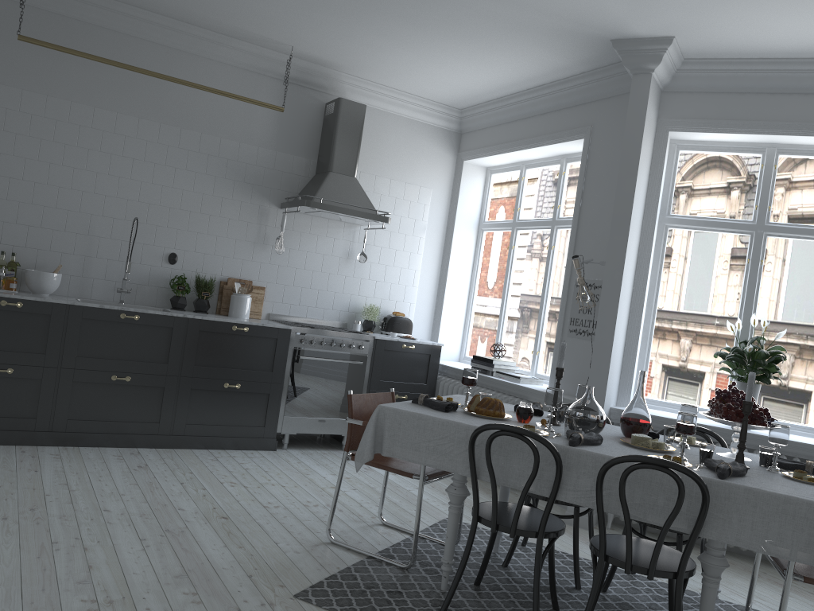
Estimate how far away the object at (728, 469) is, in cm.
292.4
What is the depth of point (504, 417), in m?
3.65
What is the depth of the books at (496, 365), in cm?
636.3
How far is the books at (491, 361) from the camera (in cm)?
637.1
